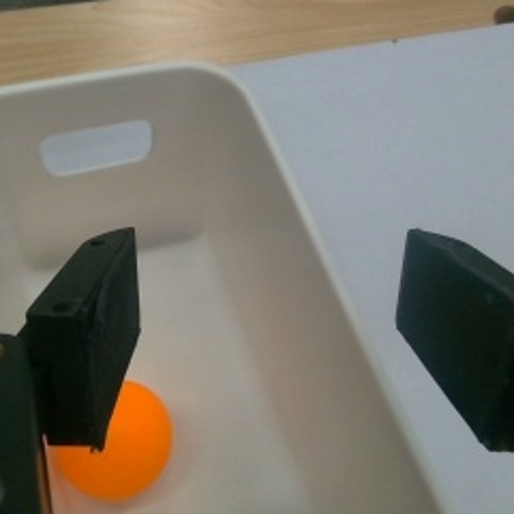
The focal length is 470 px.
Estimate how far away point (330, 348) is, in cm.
13.5
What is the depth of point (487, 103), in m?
0.308
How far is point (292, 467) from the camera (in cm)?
18.8
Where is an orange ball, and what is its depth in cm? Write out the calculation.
Position in the image: (116, 472)
Edge pixels: (79, 488), (163, 409)
Span in pixels = sqrt((163 - 79)^2 + (488 - 409)^2) = 115 px
Physical span ≈ 4.2 cm
Depth = focal length * physical span / span in pixels = 470 * 4.2 / 115 = 17.2 cm
